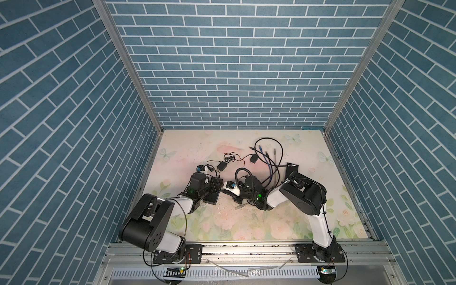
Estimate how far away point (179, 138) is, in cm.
119.7
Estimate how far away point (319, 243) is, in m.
0.644
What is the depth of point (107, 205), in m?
0.762
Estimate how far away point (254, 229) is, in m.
0.823
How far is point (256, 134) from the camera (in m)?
1.221
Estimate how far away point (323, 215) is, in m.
0.578
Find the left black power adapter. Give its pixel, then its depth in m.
(222, 165), 1.030 m
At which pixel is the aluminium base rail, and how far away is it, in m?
(201, 263), 0.733 m
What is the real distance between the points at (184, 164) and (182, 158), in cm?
5.2
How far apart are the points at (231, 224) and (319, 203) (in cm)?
44.7
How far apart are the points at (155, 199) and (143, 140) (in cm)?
67.5
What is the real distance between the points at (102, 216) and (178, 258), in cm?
37.5
